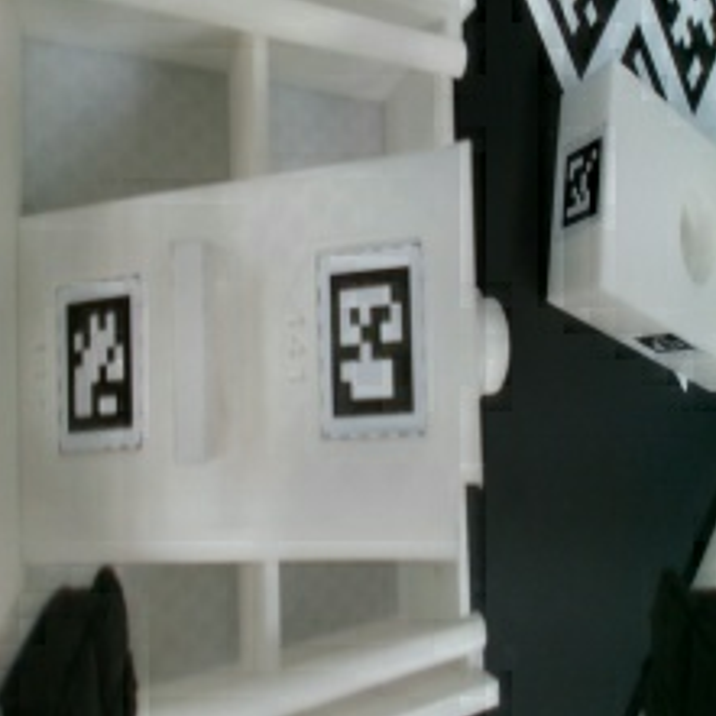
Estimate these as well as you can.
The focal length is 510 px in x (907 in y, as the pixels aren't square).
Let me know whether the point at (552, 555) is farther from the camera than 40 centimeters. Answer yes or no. No.
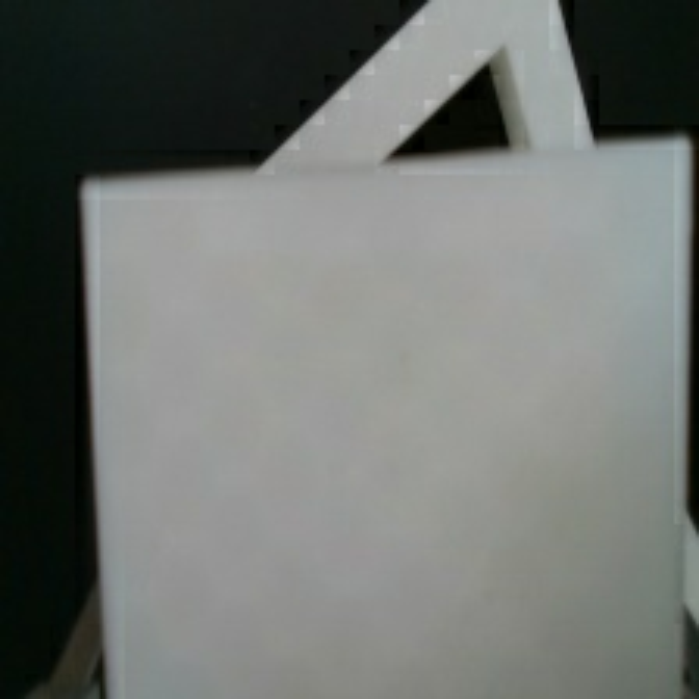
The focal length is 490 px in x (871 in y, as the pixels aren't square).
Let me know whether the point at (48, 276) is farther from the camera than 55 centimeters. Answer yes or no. No.
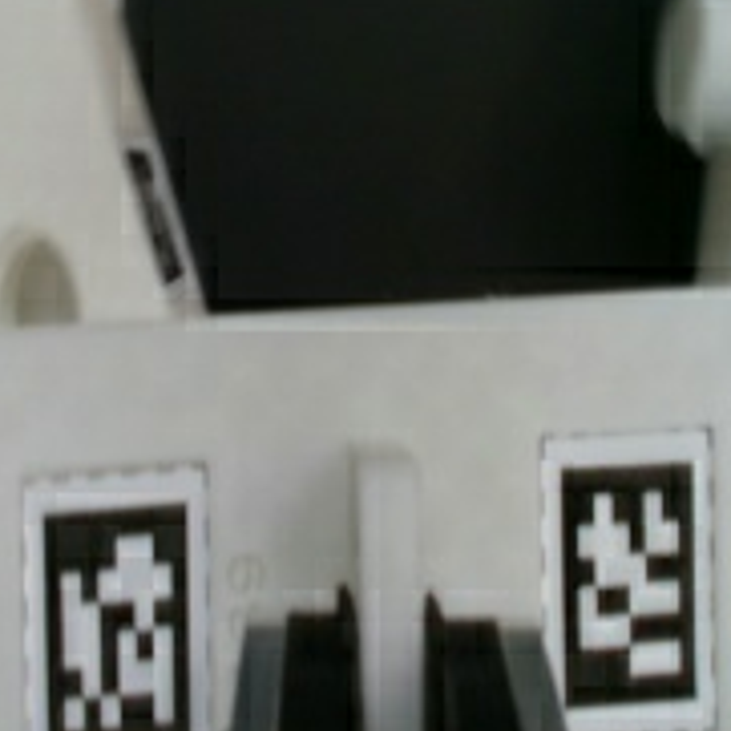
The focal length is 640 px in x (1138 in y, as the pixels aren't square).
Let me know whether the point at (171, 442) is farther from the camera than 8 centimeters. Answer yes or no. Yes.
